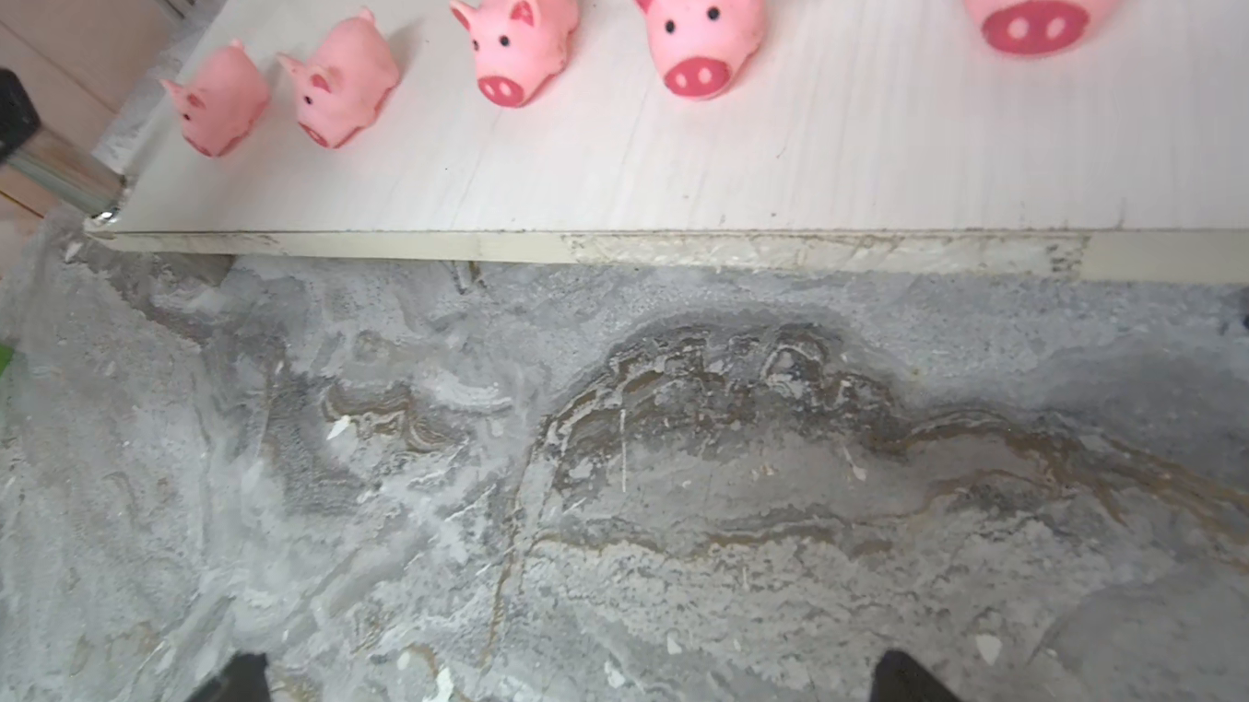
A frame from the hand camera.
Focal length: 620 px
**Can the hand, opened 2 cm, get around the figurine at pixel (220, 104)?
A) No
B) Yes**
A

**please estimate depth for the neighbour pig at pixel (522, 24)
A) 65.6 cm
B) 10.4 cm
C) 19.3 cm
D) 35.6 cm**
C

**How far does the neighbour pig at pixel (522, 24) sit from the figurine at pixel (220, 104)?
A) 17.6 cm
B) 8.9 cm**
A

